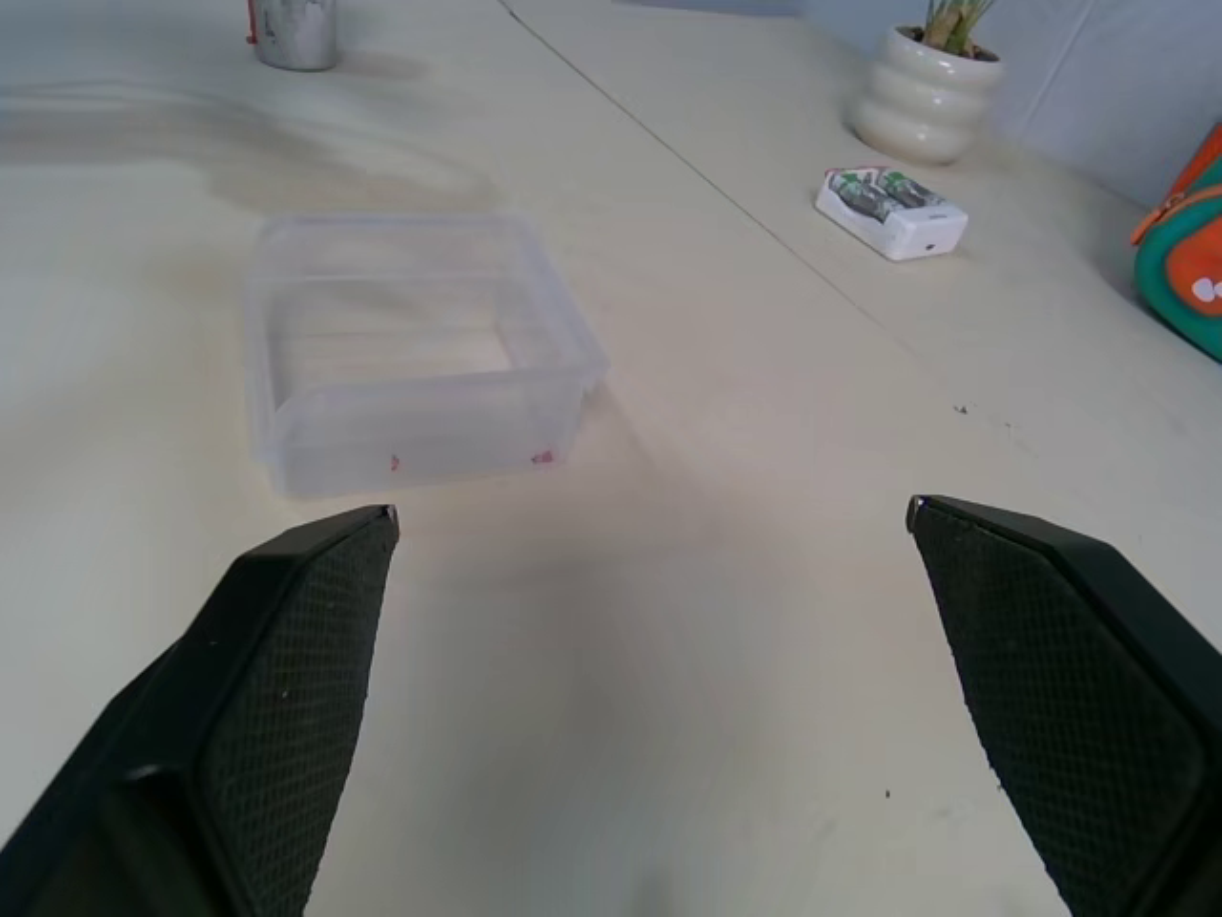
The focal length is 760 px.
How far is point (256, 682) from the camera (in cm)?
6.3
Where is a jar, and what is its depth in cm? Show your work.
Position in the image: (296, 31)
Opposite edges: (247, 36), (337, 36)
Apparent span = 337 − 247 = 90 px
Physical span ≈ 5.7 cm
Distance from the camera = focal length × physical span ÷ apparent span = 760 × 5.7 ÷ 90 = 48.1 cm
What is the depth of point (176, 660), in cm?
6.2
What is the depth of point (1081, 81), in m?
0.69
